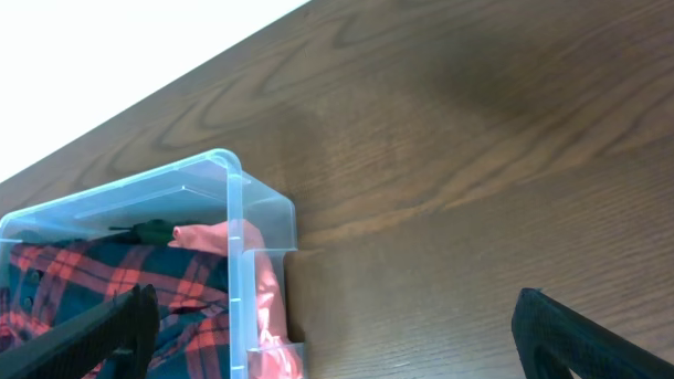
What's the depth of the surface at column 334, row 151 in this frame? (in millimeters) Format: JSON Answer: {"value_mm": 440}
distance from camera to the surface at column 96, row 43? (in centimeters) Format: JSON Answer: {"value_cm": 51.5}
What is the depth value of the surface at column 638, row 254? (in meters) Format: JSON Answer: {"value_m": 0.298}
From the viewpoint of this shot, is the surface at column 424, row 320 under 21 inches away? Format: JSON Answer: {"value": true}
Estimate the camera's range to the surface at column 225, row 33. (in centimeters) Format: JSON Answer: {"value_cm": 54.1}
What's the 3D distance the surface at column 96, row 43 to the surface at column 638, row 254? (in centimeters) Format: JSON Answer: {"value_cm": 69.5}
